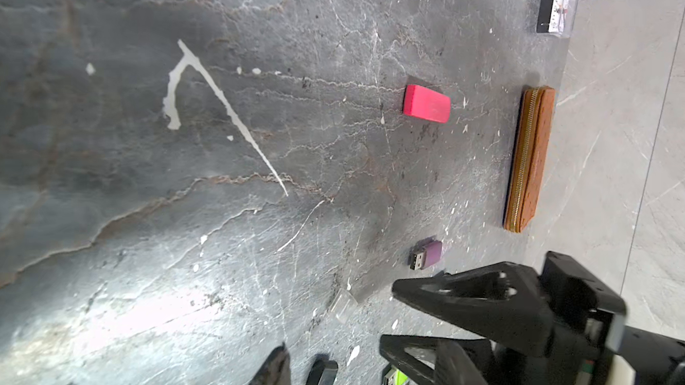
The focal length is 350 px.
The end effector points straight at the pink cover at pixel (427,104) after shifting 4.0 cm right and 2.4 cm up.
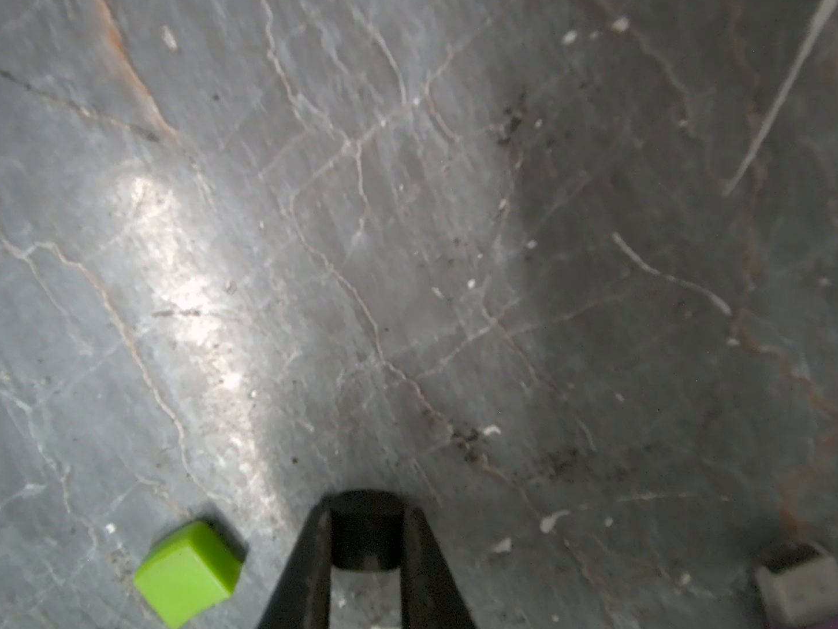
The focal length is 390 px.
The end effector points straight at the purple usb drive at pixel (804,598) after shifting 10.5 cm right and 1.4 cm down.
